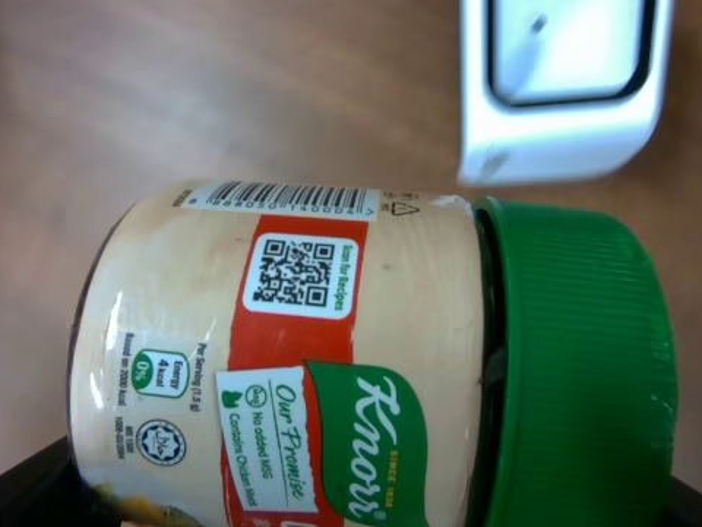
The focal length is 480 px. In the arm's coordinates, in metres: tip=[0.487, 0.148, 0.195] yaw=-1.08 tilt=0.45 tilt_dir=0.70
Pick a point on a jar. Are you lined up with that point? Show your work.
Jar: pixel (370, 357)
Spot straight below the gripper: (341, 436)
Offset right in the image ≈ 0.007 m
Offset up in the image ≈ 0.022 m
Image right, in the arm's axes = (cos(yaw), sin(yaw)) = (cos(-1.08), sin(-1.08)) = (0.471, -0.882)
Image up, in the arm's axes = (-sin(yaw), cos(yaw)) = (0.882, 0.471)
Move = offset right × image right + offset up × image up = 0.007 × (0.471, -0.882) + 0.022 × (0.882, 0.471) = (0.023, 0.004) m
New position = tip + move = (0.487, 0.148) + (0.023, 0.004) = (0.510, 0.152) m
Length of the move = √(0.023² + 0.004²) = 0.023 m
Lined up (within 0.02 m)? 0.023 ≥ 0.02, so no
